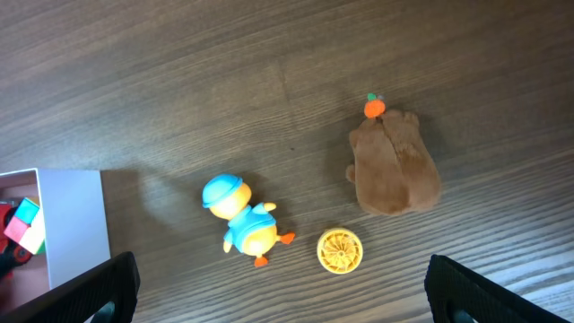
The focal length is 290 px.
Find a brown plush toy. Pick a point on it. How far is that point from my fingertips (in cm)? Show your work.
Where the fingertips would meet: at (283, 267), depth ≈ 9.5 cm
Brown plush toy: at (393, 174), depth ≈ 27.1 cm
Ahead = object depth - fingertip depth = 27.1 - 9.5 = 17.6 cm
Right of the fingertips ≈ 10.2 cm
Down from the fingertips ≈ -2.2 cm
Distance = √(ahead² + right² + down²) = √(17.6² + 10.2² + (-2.2)²) = 20.5 cm
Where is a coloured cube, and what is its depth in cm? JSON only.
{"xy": [16, 228], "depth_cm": 33.7}
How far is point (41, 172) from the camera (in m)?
0.292
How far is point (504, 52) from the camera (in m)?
0.351
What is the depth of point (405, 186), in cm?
26.8
